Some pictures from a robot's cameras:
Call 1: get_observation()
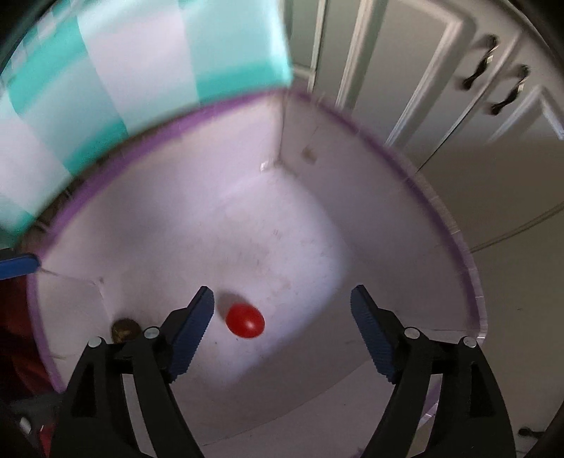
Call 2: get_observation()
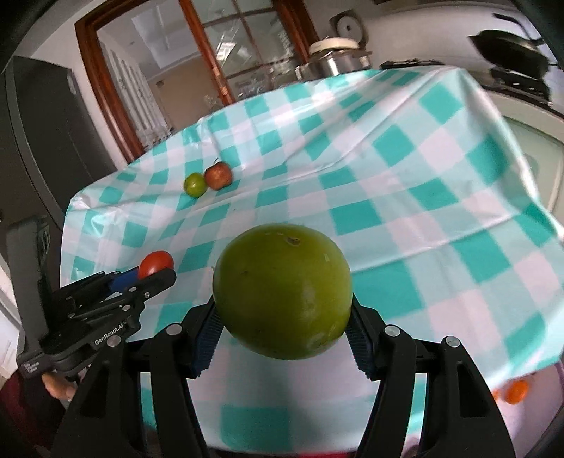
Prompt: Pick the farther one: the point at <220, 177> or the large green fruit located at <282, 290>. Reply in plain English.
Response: It would be the point at <220, 177>.

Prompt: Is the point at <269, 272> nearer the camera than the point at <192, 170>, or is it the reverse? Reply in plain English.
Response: It's the point at <269, 272>.

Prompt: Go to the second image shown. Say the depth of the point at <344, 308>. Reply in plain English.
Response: I'd estimate 8.1 centimeters.

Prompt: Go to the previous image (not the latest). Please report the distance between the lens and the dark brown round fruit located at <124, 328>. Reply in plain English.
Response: 17.7 centimeters or so.

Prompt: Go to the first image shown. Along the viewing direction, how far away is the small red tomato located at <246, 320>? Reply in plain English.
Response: That's 18.6 centimeters.

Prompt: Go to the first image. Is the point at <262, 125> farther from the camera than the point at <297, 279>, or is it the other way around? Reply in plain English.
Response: The point at <297, 279> lies farther out.

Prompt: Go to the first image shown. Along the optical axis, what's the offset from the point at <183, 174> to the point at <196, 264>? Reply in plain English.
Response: It's 3.6 centimeters farther away.

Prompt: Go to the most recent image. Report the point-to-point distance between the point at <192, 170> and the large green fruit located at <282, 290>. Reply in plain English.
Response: About 56.1 centimeters, straight-line.

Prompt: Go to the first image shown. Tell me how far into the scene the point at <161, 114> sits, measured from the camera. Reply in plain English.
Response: I'd estimate 11.1 centimeters.

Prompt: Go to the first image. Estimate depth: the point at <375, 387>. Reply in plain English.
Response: Roughly 13.2 centimeters.

